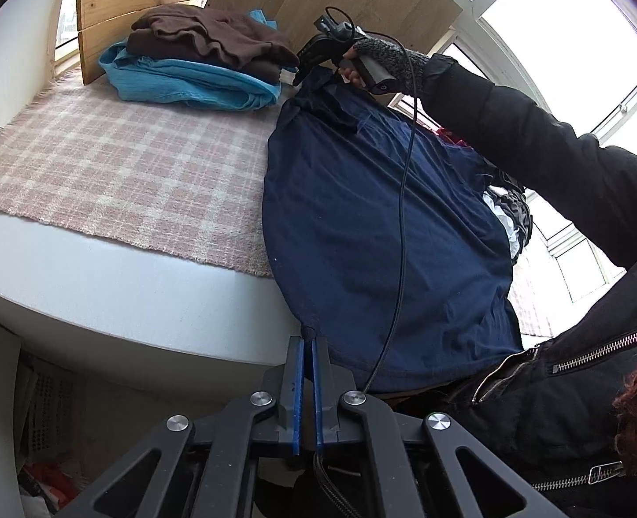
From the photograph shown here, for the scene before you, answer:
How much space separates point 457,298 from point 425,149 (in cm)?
44.1

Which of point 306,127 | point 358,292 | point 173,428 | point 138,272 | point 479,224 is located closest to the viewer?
point 173,428

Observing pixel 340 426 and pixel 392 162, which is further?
pixel 392 162

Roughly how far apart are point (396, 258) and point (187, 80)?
0.334 meters

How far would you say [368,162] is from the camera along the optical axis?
37.8cm

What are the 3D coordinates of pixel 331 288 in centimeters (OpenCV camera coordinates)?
(1.2, 2.6, 23.5)

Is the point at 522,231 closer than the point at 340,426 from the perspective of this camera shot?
No

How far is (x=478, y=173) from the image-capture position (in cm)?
62.0

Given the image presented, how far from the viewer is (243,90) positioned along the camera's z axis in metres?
0.286

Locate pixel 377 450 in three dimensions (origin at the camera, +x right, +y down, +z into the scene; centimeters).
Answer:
(1.5, 4.7, 5.4)

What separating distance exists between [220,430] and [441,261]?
0.357m

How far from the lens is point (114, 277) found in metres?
0.149

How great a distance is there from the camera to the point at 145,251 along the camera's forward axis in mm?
171

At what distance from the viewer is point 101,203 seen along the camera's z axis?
16.6 centimetres

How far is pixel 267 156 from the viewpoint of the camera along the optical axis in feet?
0.945

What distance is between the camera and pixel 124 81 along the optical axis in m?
0.222

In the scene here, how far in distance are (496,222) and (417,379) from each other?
17.27 inches

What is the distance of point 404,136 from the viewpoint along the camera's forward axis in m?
0.571

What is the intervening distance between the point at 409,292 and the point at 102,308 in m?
0.282

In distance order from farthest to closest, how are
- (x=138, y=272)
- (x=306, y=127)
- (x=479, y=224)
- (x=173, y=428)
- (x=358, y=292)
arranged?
1. (x=479, y=224)
2. (x=306, y=127)
3. (x=358, y=292)
4. (x=138, y=272)
5. (x=173, y=428)

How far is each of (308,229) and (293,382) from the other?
184mm

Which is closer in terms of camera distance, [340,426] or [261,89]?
[340,426]

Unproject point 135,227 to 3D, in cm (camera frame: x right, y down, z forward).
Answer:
(-14.1, -2.6, 17.5)
